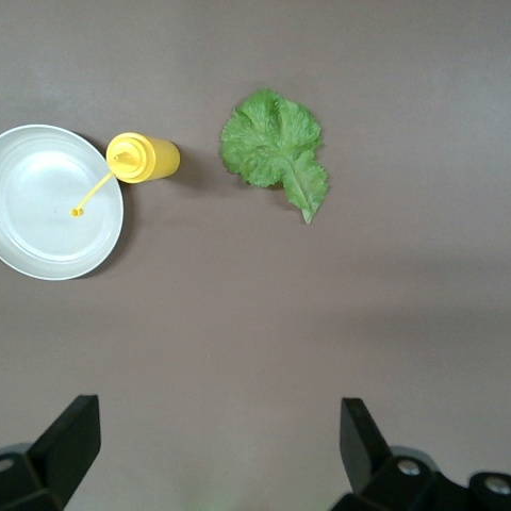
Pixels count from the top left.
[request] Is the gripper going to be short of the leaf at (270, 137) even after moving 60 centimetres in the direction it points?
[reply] No
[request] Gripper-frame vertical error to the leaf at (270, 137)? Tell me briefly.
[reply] Just 16.6 centimetres up.
